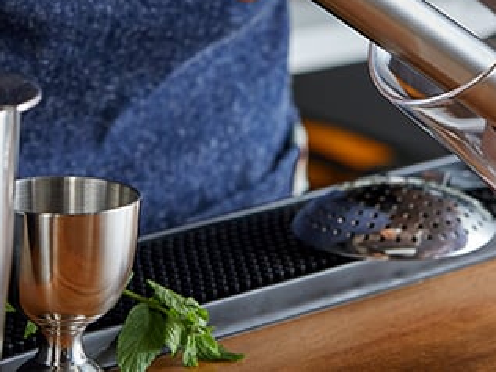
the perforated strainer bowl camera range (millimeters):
1036
